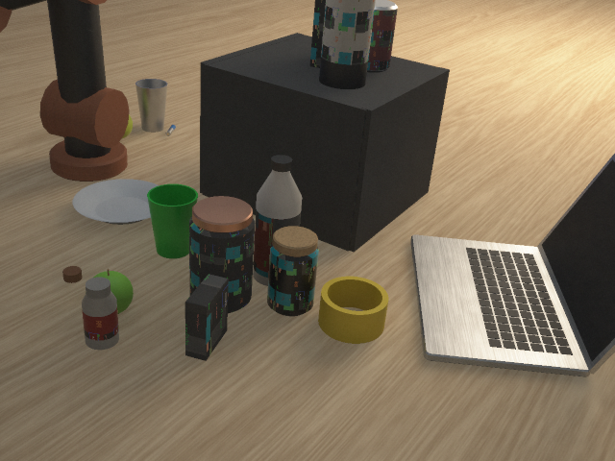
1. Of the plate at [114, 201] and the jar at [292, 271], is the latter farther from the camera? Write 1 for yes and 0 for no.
0
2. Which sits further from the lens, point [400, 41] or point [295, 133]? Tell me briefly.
It would be point [400, 41].
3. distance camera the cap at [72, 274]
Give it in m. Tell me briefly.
Roughly 1.040 m.
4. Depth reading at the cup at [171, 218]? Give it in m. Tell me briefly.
I'd estimate 1.075 m.
